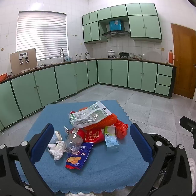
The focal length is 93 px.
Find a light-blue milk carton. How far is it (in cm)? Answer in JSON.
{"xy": [111, 138], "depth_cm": 35.3}
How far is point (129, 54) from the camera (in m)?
2.072
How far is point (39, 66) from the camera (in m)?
1.468
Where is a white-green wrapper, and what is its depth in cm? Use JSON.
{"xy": [89, 115], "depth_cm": 37.2}
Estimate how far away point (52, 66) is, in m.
1.552
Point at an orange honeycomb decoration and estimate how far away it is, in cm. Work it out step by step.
Pixel: (103, 122)
Edge pixels: (89, 130), (117, 116)
Apparent span = √((117 - 89)² + (130 - 116)²) = 31 px
True span ≈ 13.4 cm
Distance = focal length × true span / apparent span = 93 × 13.4 / 31 = 40.2 cm
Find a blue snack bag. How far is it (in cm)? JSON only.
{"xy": [78, 157], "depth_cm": 27.6}
